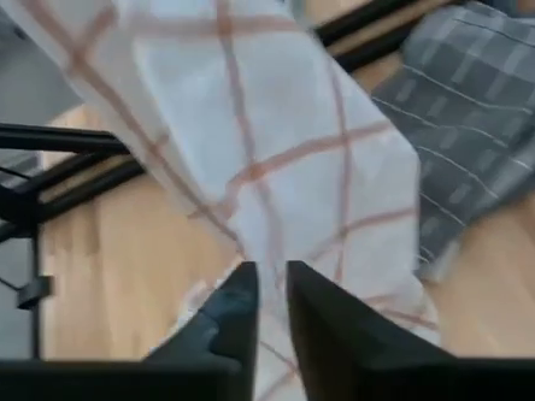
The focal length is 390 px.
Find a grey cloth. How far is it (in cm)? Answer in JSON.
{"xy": [475, 82], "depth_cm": 31.9}
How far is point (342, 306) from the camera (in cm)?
7.6
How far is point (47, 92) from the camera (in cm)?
182.0
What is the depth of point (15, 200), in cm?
51.4
